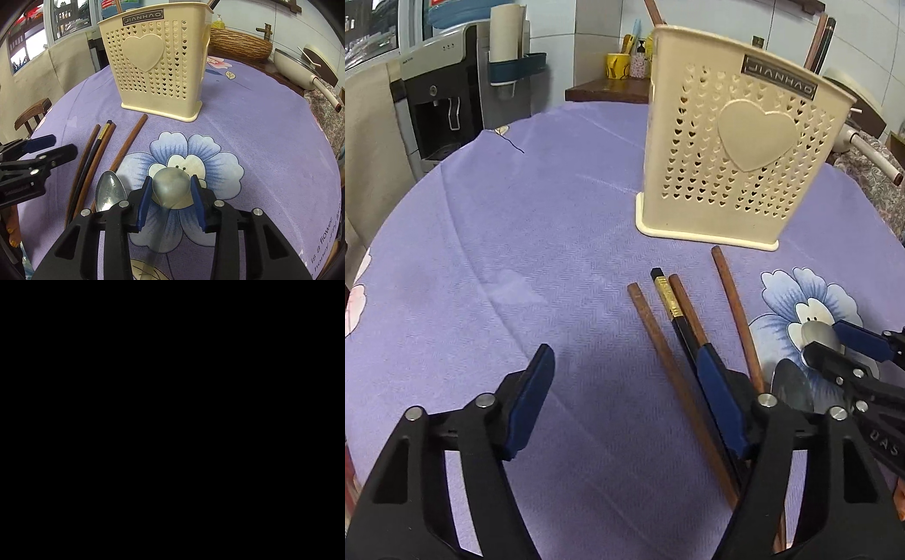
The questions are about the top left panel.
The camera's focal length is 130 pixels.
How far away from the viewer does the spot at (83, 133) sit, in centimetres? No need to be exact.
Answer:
18 cm from the camera.
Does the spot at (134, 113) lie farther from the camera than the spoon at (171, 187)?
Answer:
yes
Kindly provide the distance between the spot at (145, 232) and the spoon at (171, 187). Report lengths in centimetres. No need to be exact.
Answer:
Somewhere around 5 cm.
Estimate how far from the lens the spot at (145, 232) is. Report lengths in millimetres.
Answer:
Maybe 98 mm.
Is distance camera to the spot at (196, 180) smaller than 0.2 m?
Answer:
yes
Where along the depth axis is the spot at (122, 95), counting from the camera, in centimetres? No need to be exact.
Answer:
Approximately 20 cm.
